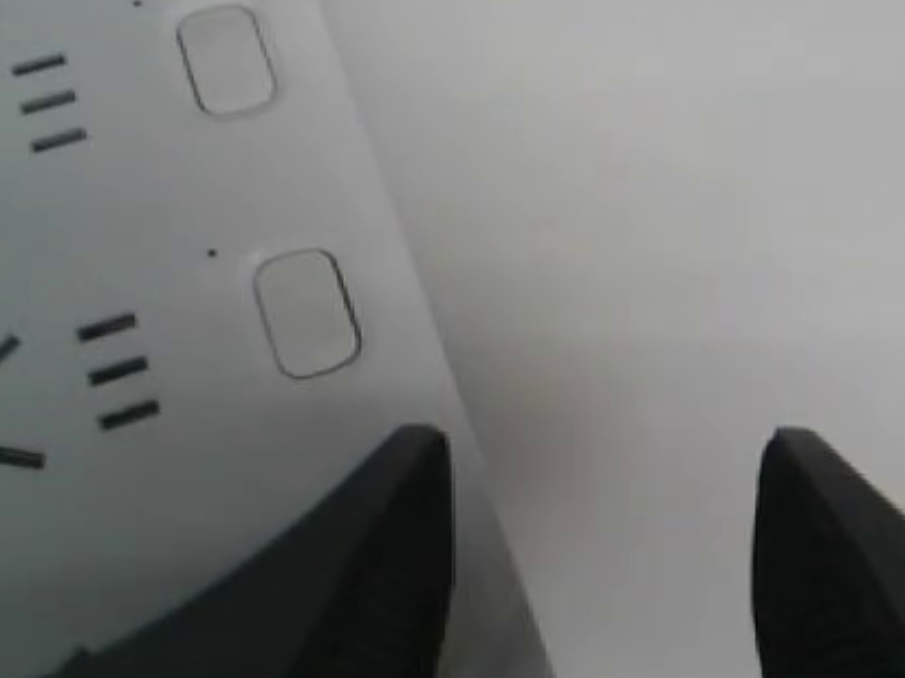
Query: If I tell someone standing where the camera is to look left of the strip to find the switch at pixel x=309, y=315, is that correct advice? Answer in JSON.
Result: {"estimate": "no"}
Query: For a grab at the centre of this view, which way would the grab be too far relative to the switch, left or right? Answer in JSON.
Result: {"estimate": "right"}
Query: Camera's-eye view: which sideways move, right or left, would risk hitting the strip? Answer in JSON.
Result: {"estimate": "left"}
